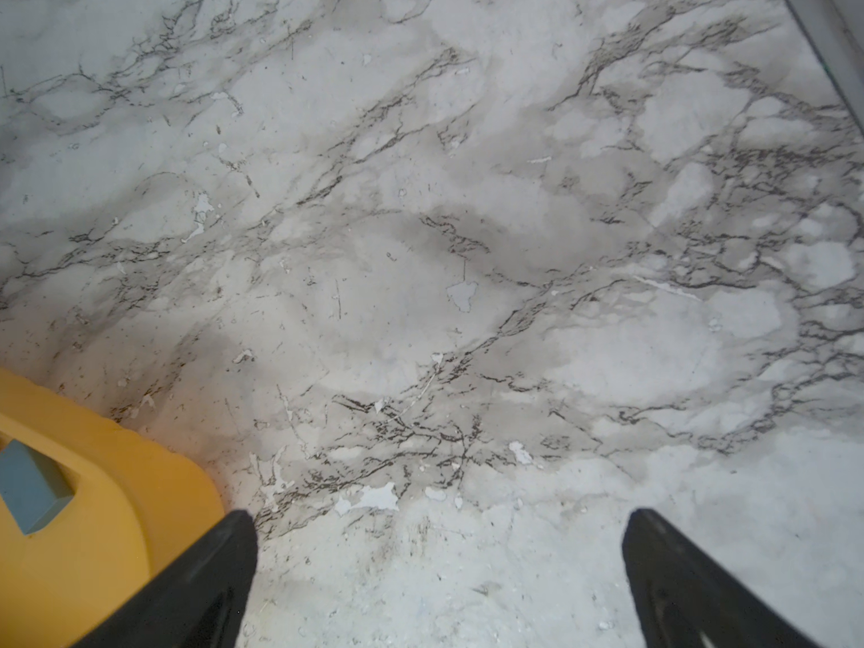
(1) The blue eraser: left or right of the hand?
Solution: left
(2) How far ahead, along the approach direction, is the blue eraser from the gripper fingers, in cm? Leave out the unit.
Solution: 8.5
